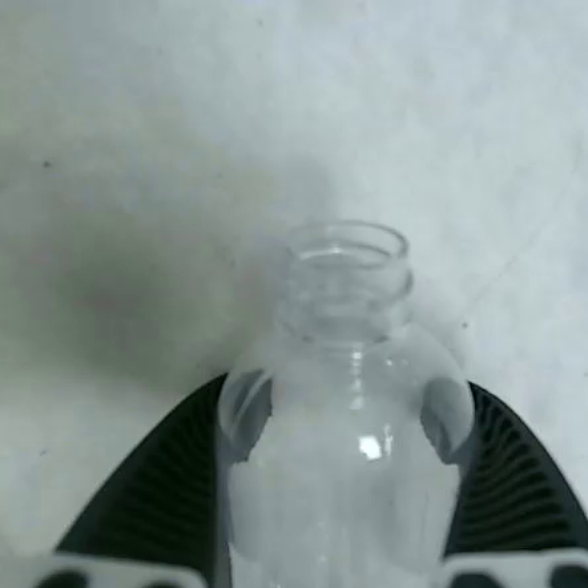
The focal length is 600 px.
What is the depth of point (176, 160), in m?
0.118
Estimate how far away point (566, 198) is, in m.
0.118
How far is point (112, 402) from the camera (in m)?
0.141
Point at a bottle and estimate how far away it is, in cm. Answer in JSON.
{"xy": [345, 409], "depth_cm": 12.0}
